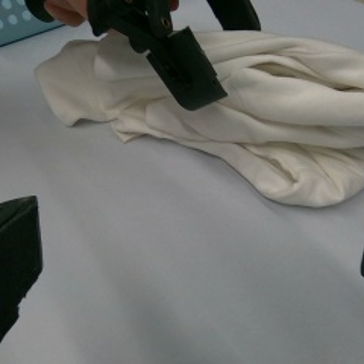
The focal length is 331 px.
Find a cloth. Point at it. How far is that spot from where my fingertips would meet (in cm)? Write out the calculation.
Where the fingertips would meet: pixel (193, 201), depth: about 11.2 cm
Cloth: pixel (304, 99), depth: about 17.2 cm
Forward = object depth - fingertip depth = 17.2 - 11.2 = 6.0 cm
Right of the fingertips: about 6.2 cm
Down from the fingertips: about -5.0 cm
Distance = sqrt(forward^2 + right^2 + down^2) = sqrt(6.0^2 + 6.2^2 + (-5.0)^2) = 10.0 cm
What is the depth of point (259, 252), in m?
0.175
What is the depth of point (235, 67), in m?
0.185
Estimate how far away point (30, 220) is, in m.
0.082
